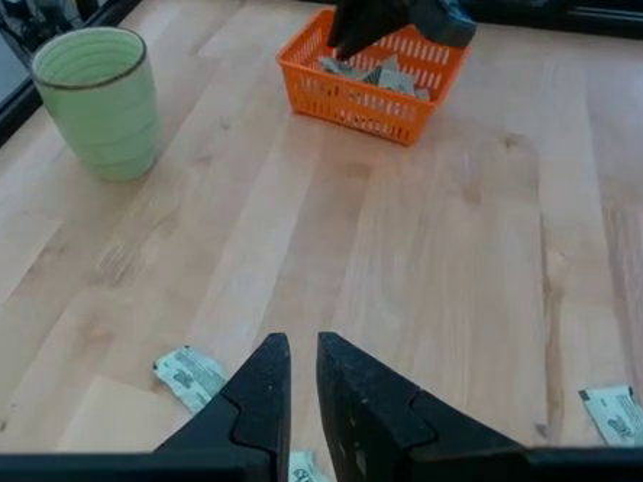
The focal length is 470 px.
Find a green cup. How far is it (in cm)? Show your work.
Pixel: (102, 123)
Edges: (82, 29), (115, 180)
Apparent size = sqrt((115 - 82)**2 + (180 - 29)**2) = 155 px
True size ~ 12.0 cm
Distance from the camera = focal length * true size / apparent size = 470 * 12.0 / 155 = 36.4 cm
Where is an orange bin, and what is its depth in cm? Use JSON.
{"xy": [365, 107], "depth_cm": 41.0}
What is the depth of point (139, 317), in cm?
33.2
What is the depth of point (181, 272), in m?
0.353
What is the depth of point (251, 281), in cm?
34.6
